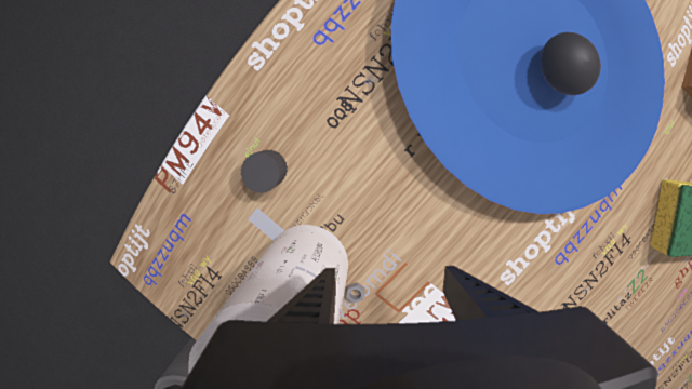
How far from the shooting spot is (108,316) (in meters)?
1.12

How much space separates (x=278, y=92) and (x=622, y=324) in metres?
0.37

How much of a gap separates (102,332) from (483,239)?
152.0 cm

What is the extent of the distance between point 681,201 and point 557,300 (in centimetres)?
13.7

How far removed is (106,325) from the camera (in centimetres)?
113.8

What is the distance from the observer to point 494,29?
21.1 cm

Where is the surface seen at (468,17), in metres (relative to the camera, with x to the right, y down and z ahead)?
(0.083, -0.120, 0.211)

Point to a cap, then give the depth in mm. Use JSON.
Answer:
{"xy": [264, 171], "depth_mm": 225}

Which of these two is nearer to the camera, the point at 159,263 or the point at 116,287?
the point at 159,263

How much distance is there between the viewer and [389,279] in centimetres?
25.8

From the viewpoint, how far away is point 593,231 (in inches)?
9.40

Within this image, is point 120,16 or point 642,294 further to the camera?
point 120,16

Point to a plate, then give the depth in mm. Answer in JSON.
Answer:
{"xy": [510, 105], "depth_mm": 222}

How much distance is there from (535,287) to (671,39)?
25.5cm

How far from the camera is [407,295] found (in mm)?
260

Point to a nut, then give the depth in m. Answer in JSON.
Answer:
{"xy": [356, 297], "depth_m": 0.259}

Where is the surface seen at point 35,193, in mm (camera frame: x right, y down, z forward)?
(-1245, -2, 1047)

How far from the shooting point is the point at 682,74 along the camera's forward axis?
0.20 meters

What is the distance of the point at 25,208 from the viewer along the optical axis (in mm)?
1067

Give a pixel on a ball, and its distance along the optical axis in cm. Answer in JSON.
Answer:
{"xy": [570, 63], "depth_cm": 17.6}

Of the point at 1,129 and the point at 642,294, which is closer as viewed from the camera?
the point at 642,294
